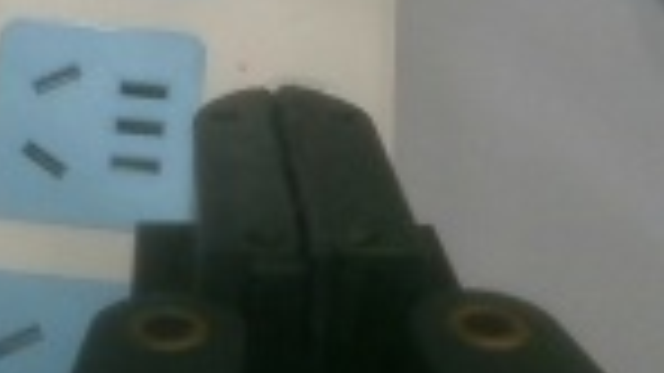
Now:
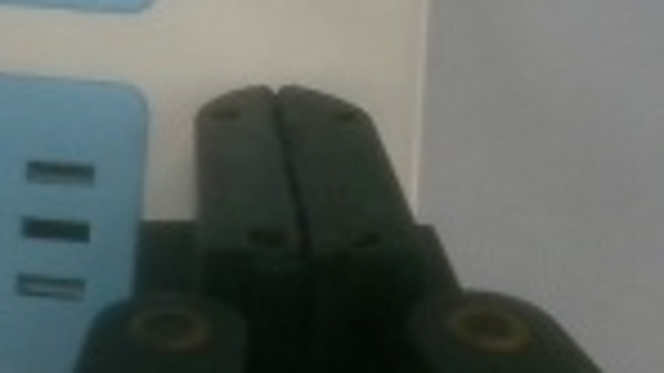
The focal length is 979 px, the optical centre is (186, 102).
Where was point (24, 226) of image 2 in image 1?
[117, 124]
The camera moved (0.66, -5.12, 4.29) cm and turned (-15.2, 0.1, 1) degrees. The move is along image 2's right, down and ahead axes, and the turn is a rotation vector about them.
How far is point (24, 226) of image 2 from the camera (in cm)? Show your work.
Match in image 1: (117, 124)
Lens distortion: small
With the camera's turn undone = (117, 124) rotated by (15.2, -0.1, -1) degrees = (111, -139)
Shift in y = -139 − 226 = -365 px
Pixels from centre = -139 − 102 = -241 px
Depth = (focal length × move down − pixels from centre × move ahead) / shift = (979 × (-5.12) − (-241) × 4.29) / (-365) = (-5012.48 − (-1033.89)) / (-365) = -3978.59 / (-365) = 10.9 cm
